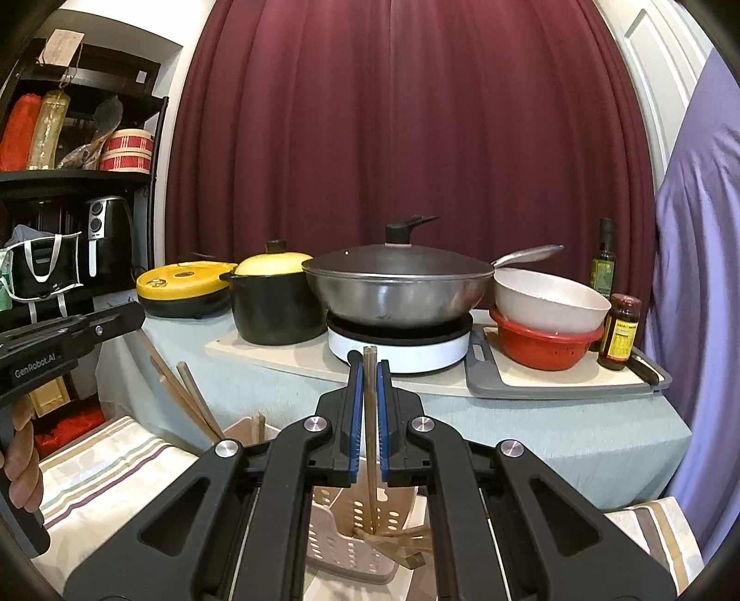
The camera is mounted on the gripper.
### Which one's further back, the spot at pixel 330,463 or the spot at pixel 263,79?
The spot at pixel 263,79

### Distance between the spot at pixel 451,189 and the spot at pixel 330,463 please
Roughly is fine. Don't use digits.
Eighty-one centimetres

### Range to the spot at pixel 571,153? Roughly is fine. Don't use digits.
Sixty-one centimetres

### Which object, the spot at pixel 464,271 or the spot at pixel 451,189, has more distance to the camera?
The spot at pixel 451,189

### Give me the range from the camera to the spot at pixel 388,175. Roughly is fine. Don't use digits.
Seventy-nine centimetres

